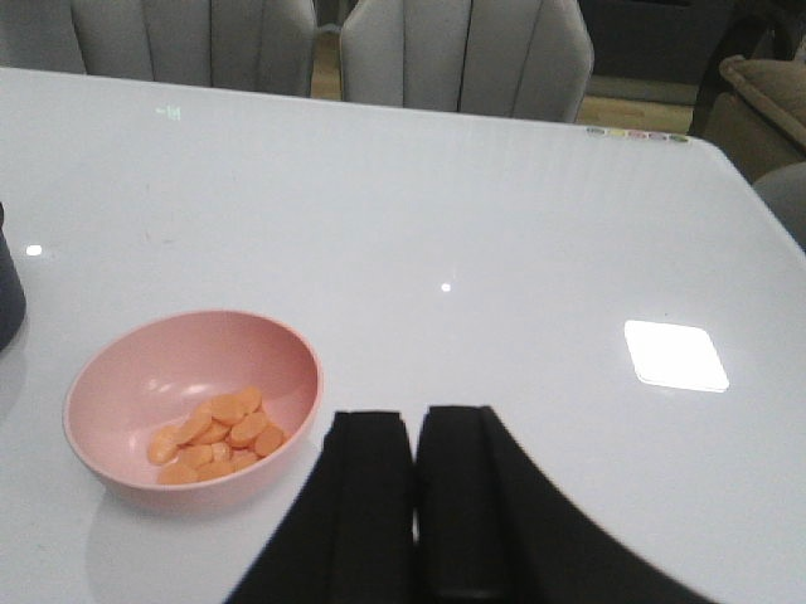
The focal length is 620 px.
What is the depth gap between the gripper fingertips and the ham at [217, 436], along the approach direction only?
8.4 in.
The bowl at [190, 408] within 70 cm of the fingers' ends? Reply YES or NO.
YES.
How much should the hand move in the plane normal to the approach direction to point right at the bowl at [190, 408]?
5.2 in to the left, 5.2 in down.
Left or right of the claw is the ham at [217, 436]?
Left.
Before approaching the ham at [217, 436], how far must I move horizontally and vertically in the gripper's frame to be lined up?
4.4 in to the left, 5.5 in down.
